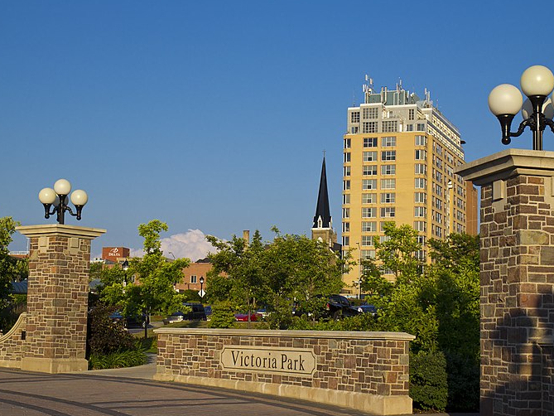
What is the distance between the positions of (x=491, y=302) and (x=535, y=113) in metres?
2.80

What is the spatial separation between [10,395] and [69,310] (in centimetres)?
677

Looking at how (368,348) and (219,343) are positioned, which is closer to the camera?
(368,348)

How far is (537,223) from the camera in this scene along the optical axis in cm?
1110

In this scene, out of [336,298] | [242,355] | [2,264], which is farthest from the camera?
[336,298]

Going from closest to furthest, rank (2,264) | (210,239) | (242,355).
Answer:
(242,355), (2,264), (210,239)

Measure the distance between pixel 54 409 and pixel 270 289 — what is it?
78.3ft

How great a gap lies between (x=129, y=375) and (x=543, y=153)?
13.9 meters

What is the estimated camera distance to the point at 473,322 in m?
18.5

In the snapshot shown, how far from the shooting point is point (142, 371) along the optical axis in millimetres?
22621

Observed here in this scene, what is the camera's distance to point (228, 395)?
16737mm

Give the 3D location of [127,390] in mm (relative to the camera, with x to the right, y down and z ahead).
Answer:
(-3260, 3972, 17278)

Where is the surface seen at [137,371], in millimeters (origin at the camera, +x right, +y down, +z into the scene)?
(-3988, 4661, 22638)

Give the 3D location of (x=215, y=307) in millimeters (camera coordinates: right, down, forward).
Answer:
(-2654, 4286, 34399)

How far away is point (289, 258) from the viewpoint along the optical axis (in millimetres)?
38174

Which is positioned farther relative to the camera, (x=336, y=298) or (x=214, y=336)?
(x=336, y=298)

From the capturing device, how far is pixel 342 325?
77.3 feet

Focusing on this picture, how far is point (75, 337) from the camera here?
22807mm

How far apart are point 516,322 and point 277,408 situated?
5444mm

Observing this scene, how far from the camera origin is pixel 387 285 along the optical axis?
103 feet

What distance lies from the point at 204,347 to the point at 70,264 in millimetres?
6014

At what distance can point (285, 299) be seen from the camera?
3710 cm

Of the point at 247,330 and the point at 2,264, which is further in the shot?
the point at 2,264
